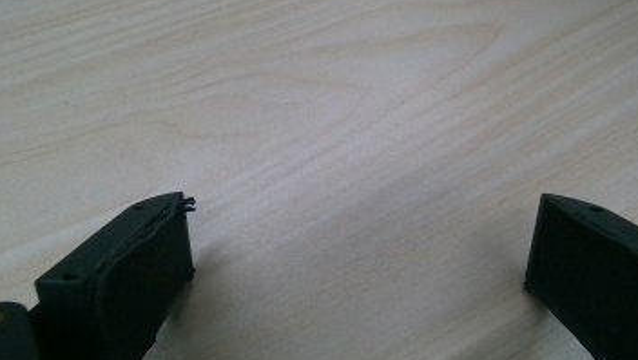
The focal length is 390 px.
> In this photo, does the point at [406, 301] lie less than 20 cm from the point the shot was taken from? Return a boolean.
true
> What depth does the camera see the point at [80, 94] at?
roughly 13.4 cm
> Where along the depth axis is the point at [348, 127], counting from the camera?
roughly 12.7 cm
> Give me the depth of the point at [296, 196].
roughly 11.6 cm
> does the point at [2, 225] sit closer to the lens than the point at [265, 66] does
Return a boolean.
true
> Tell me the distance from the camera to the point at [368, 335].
roughly 9.7 cm
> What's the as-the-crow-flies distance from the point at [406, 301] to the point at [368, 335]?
roughly 1.3 cm
